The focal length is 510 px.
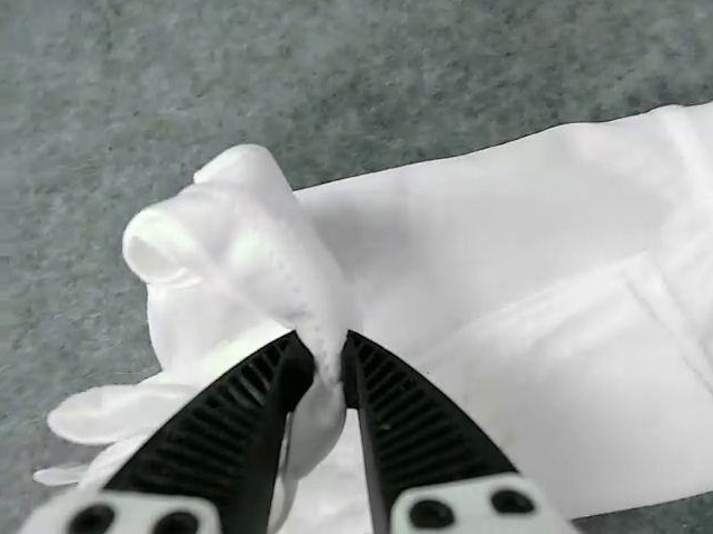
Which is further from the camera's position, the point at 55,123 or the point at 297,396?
the point at 55,123

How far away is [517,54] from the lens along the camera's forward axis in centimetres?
19.6

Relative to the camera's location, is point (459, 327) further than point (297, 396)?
Yes

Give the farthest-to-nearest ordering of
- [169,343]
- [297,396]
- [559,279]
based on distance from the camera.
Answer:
[559,279]
[169,343]
[297,396]

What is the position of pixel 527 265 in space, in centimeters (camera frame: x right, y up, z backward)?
(6.4, 0.0, -19.2)

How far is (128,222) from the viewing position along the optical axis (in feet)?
0.647

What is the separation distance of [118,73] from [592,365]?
0.699ft

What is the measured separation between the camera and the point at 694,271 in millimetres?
192

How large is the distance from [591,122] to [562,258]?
5.3 centimetres

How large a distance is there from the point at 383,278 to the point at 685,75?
0.452 feet

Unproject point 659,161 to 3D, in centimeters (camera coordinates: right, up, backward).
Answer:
(11.3, 3.9, -19.3)

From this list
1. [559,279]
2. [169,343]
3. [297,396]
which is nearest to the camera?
[297,396]

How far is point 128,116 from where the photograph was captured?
19.9 centimetres

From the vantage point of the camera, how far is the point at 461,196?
0.635ft

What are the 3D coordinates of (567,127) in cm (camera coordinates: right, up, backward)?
(8.0, 5.3, -19.5)

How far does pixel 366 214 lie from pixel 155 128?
9.0cm

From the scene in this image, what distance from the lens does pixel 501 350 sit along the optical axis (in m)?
0.190

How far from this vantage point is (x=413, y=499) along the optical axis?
75mm

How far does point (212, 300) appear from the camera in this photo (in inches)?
5.67

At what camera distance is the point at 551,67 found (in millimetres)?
196

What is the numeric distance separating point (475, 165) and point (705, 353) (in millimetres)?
109

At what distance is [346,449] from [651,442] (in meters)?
0.111
